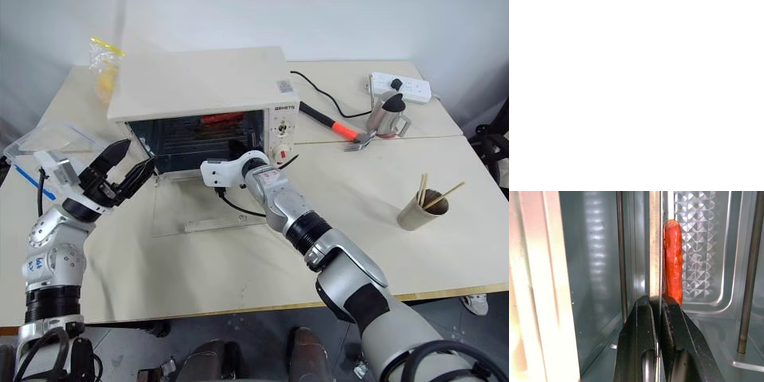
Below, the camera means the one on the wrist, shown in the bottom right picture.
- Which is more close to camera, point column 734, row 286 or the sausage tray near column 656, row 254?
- The sausage tray near column 656, row 254.
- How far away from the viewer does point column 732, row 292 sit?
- 25.5 centimeters.
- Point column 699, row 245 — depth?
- 26.1 centimeters.
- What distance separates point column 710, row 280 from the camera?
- 26.7 centimeters.
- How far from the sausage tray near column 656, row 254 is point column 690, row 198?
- 22.5 centimeters.
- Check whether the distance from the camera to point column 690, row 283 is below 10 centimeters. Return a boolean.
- False
